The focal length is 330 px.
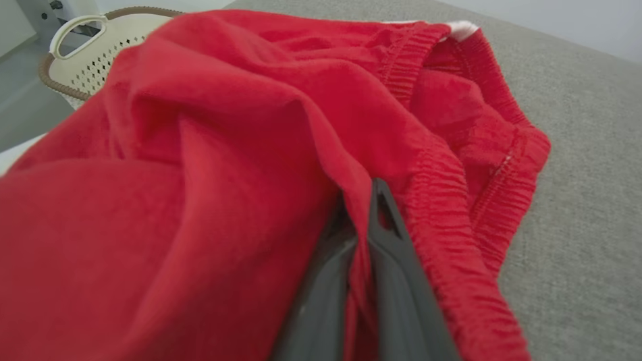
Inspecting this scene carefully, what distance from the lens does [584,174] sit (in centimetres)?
11.6

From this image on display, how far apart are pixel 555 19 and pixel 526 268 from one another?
1.266 ft

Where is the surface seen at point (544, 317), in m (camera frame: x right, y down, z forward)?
(0.062, 0.038, 0.087)

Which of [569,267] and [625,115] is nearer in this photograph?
[569,267]

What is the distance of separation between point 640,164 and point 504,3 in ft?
1.034

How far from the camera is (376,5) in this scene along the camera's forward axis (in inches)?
8.20

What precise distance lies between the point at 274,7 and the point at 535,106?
0.555 feet

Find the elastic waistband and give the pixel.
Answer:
(449, 200)

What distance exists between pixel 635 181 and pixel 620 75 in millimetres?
92

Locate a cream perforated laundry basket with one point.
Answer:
[95,51]

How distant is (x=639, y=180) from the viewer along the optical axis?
115 mm

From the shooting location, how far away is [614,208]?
0.107 m

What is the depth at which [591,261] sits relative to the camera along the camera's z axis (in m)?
0.096

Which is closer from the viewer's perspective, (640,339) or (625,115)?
(640,339)

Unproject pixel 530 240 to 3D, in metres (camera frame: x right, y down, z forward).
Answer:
(0.066, 0.019, 0.099)

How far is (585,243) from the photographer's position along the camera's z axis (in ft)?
0.324

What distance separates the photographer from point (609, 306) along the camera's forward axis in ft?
0.289

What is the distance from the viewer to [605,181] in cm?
11.4

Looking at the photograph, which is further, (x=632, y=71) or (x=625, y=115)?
(x=632, y=71)
